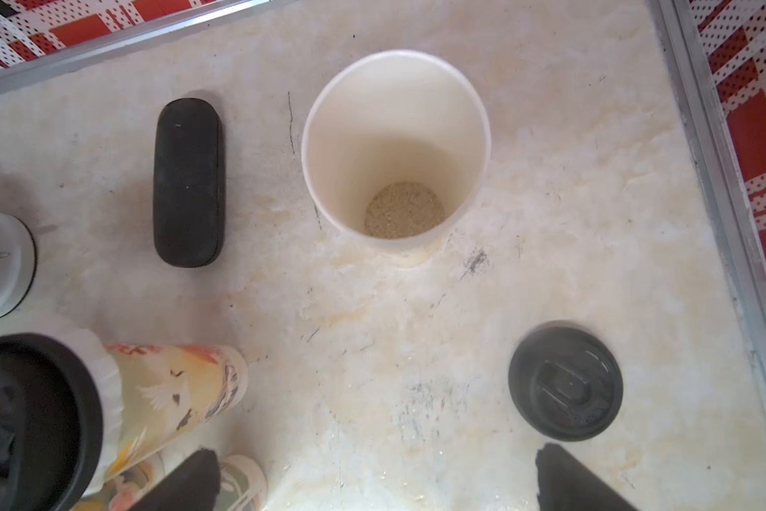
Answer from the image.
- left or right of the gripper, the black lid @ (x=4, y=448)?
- The black lid @ (x=4, y=448) is positioned to the gripper's left.
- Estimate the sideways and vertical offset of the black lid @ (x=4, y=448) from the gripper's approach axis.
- In the end effector's frame, pointing the fingers straight at the black lid @ (x=4, y=448) calls for a shift of 0.171m to the left and 0.041m down.
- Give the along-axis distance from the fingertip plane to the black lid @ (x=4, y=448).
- Measured along the approach axis, the fingertips are short of the black lid @ (x=4, y=448) by 0.041m.
